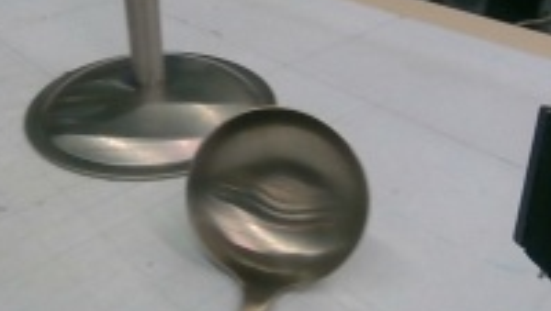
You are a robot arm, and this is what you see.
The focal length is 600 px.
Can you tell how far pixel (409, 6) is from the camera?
50.5 cm
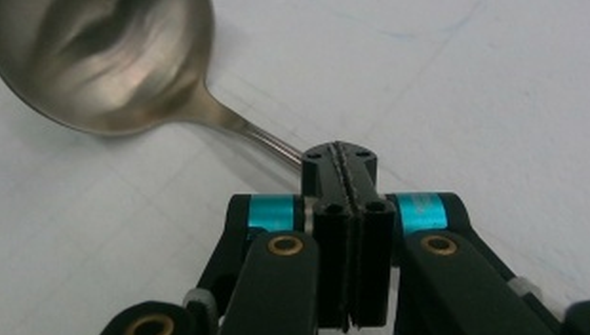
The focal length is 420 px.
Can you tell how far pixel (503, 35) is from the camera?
16.3 cm
